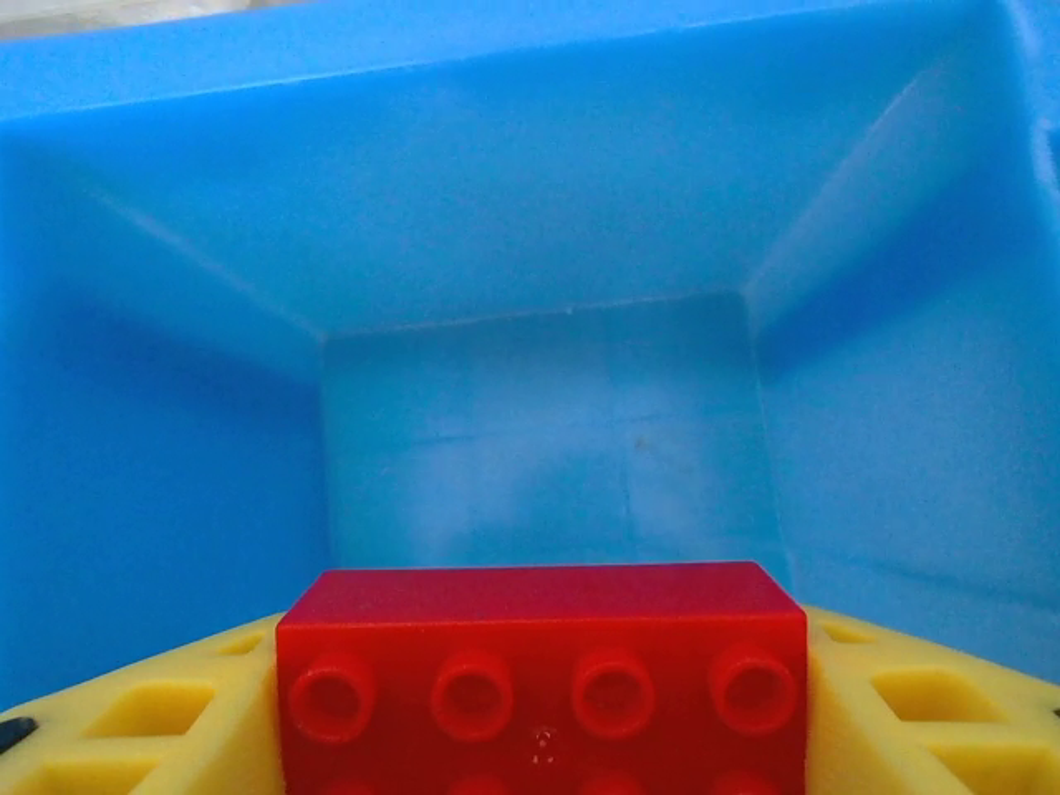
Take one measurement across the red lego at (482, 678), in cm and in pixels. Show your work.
Physical span ≈ 6.3 cm
Endpoints: (277, 678), (807, 678)
Span in pixels = 807 - 277 = 530 px
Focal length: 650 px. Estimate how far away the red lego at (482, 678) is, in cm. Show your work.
Depth = focal length × physical span / span in pixels = 650 × 6.3 / 530 = 7.7 cm
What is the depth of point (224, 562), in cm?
12.7
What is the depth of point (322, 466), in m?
0.178
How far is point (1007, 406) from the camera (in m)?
0.088
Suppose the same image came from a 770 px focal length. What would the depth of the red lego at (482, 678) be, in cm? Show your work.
Depth = focal length × physical span / span in pixels = 770 × 6.3 / 530 = 9.2 cm
